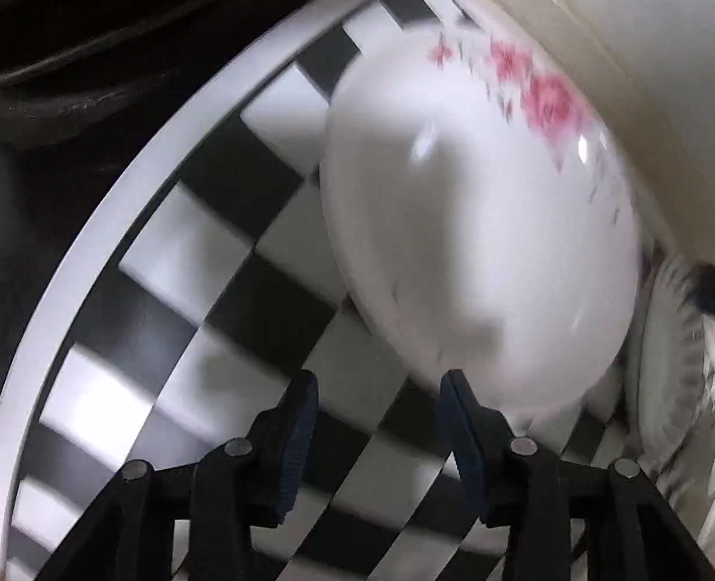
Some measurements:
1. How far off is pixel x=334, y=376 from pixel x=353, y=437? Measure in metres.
approximately 0.026 metres
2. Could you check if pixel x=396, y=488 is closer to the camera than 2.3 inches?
nope
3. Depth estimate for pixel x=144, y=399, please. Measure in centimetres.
approximately 10.9 centimetres
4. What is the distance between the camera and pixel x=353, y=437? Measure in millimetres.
approximately 135 millimetres
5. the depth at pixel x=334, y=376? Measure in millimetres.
approximately 135 millimetres
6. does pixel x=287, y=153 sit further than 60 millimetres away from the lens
yep
